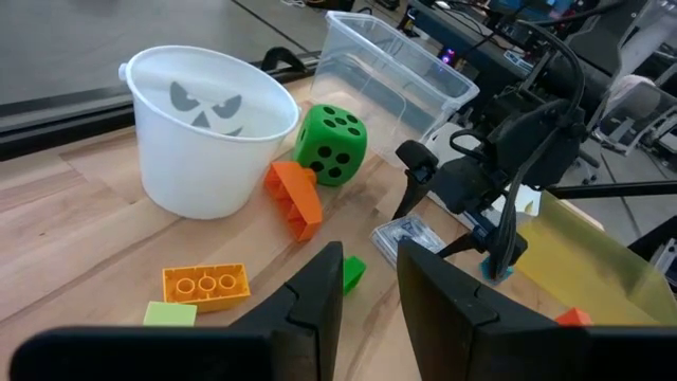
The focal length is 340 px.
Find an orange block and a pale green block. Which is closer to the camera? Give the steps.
Orange block: at (209, 287), depth ≈ 27.7 cm
Pale green block: at (165, 313), depth ≈ 23.6 cm
Compare the depths: 23.6 < 27.7
Closer: pale green block
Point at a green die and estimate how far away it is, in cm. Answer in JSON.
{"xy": [330, 149], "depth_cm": 42.8}
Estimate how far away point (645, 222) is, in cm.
321.0
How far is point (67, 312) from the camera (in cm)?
24.0
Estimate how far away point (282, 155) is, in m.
0.48
